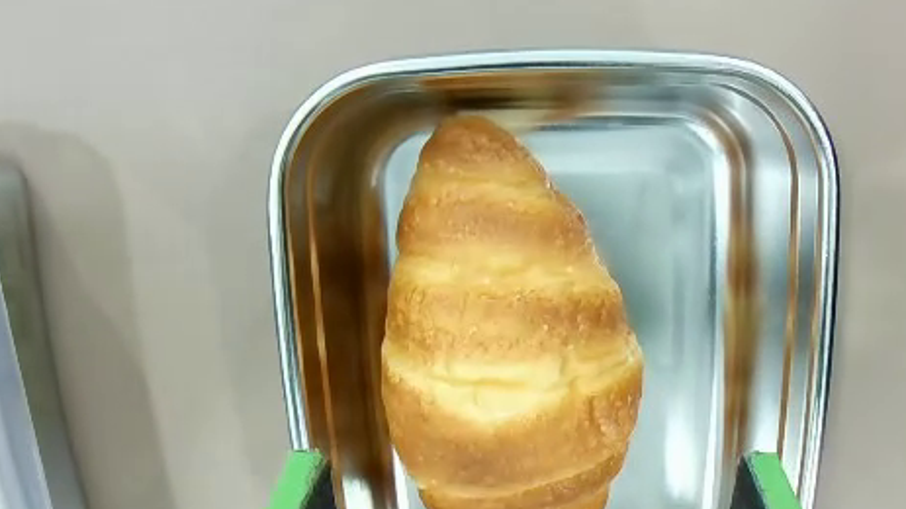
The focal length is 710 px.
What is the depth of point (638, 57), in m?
0.14
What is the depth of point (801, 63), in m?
0.20
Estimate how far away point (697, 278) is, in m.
0.21
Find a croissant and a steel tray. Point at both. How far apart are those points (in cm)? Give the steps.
Croissant: at (507, 353), depth ≈ 16.2 cm
Steel tray: at (783, 179), depth ≈ 16.8 cm
Offset in the image plane ≈ 8.0 cm
Depth offset = 16.8 − 16.2 = 0.6 cm
Distance = √(offset in the image plane² + depth offset²) = √(8.0² + 0.6²) = 8.0 cm
